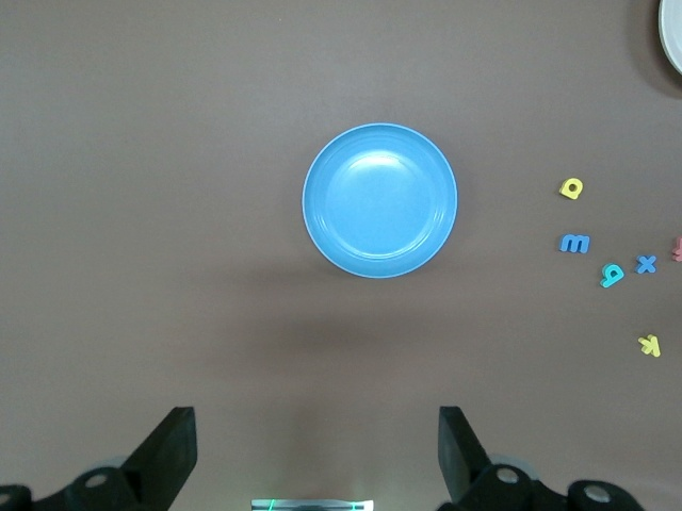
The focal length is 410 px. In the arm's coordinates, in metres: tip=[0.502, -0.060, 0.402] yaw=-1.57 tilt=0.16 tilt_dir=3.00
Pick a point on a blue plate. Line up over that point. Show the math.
Blue plate: at (379, 188)
Where the gripper would land: (342, 233)
Gap right in the image ≈ 0.049 m
Gap up in the image ≈ 0.058 m
Image right, in the arm's axes = (cos(yaw), sin(yaw)) = (cos(-1.57), sin(-1.57)) = (0.001, -1.000)
Image up, in the arm's axes = (-sin(yaw), cos(yaw)) = (1.000, 0.001)
Move = gap right * image right + gap up * image up = 0.049 * (0.001, -1.000) + 0.058 * (1.000, 0.001) = (0.058, -0.049) m
New position = tip + move = (0.502, -0.060) + (0.058, -0.049) = (0.560, -0.109) m
Distance to move = sqrt(0.058^2 + (-0.049)^2) = 0.076 m
Already lined up (within 0.02 m)? 0.076 >= 0.02, so no
